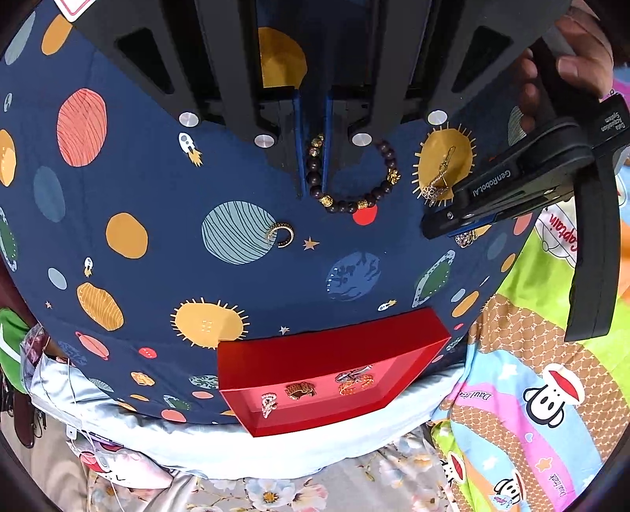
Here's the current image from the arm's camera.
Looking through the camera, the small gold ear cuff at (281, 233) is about 16.2 cm away.
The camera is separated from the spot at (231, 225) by 14.8 cm.
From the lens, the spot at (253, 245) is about 16.1 cm away.
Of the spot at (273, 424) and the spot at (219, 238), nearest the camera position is the spot at (219, 238).
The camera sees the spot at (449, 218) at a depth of 15.3 cm.
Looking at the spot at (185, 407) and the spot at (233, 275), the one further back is the spot at (185, 407).
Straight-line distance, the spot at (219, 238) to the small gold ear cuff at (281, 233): 4.2 cm.
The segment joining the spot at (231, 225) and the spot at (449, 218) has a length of 14.8 cm.
